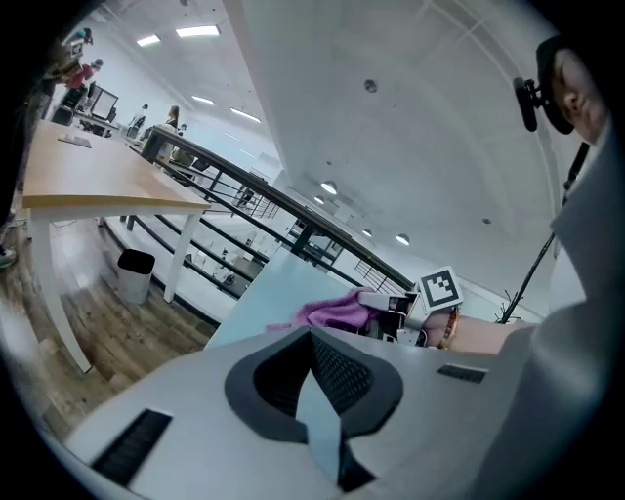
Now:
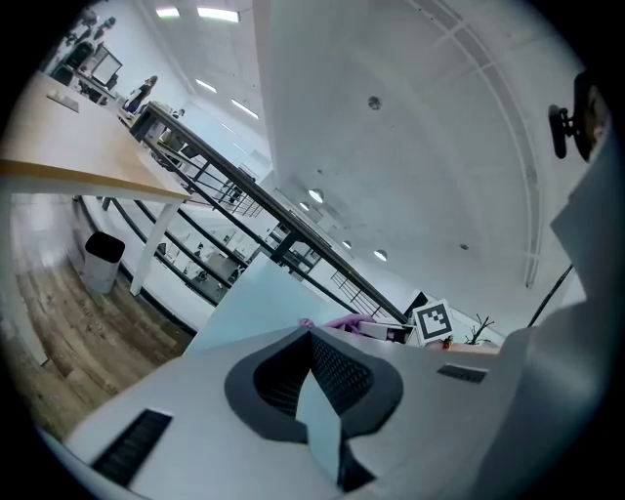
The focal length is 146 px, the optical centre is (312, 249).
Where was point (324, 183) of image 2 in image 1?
[335, 174]
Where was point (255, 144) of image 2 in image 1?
[261, 146]
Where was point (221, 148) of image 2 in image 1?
[229, 157]
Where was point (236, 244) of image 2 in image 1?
[258, 246]
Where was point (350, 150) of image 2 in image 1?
[356, 137]
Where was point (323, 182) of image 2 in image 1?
[334, 173]
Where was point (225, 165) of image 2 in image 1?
[236, 171]
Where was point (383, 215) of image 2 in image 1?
[400, 198]
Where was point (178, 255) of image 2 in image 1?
[204, 263]
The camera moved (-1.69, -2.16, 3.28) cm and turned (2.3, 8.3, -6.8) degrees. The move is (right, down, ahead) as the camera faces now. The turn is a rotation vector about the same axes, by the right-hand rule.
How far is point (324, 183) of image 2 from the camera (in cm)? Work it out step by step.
Same point in image 1: (335, 174)
Lens distortion: small
Corrected for the turn = (335, 174) rotated by (-2.3, -8.3, 6.8) degrees = (322, 184)
Shift in x = 322 − 324 = -2 px, too small to triangulate
Depth by eye ≈ 477.4 cm
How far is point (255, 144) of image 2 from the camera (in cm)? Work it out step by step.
Same point in image 1: (261, 146)
Lens distortion: too large to triangulate
Depth by eye ≈ 432.0 cm
